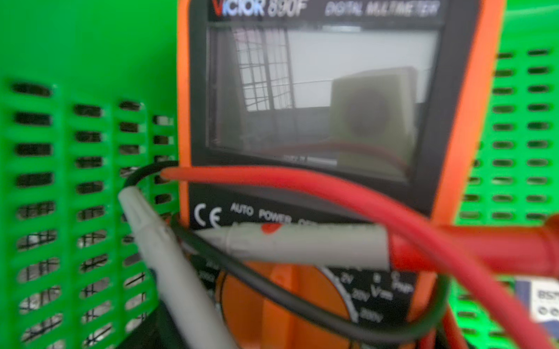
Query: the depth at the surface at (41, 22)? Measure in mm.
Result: Its depth is about 75 millimetres.
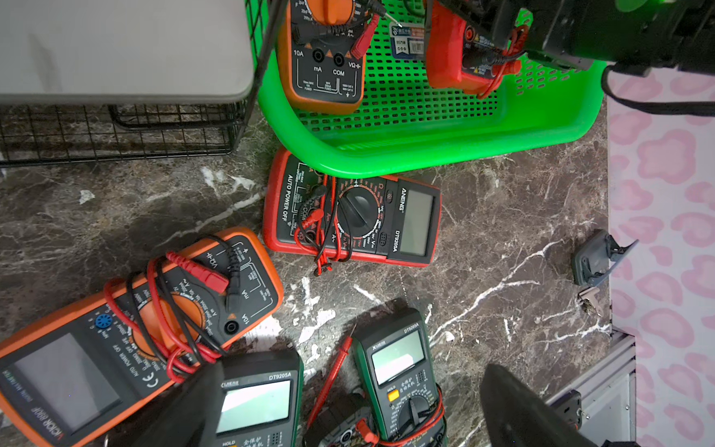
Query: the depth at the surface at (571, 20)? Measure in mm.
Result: Its depth is about 172 millimetres.
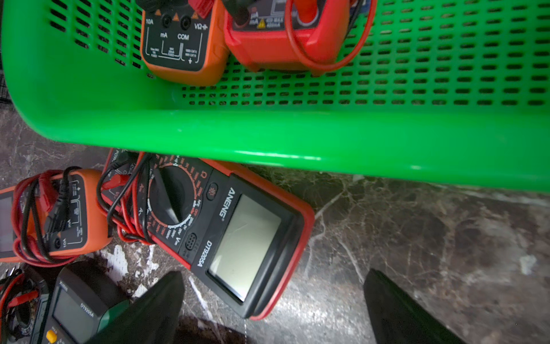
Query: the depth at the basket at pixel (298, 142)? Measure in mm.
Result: Its depth is about 60 millimetres.
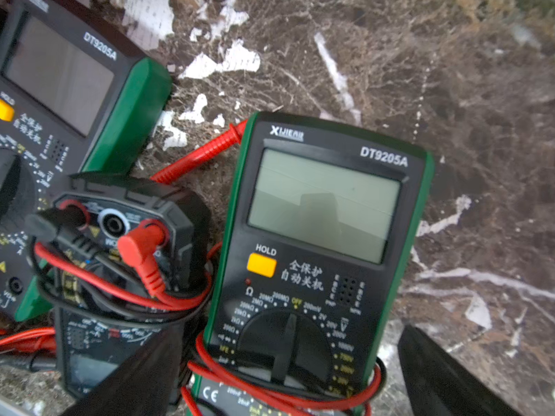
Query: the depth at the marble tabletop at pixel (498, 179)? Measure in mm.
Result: Its depth is about 113 millimetres.
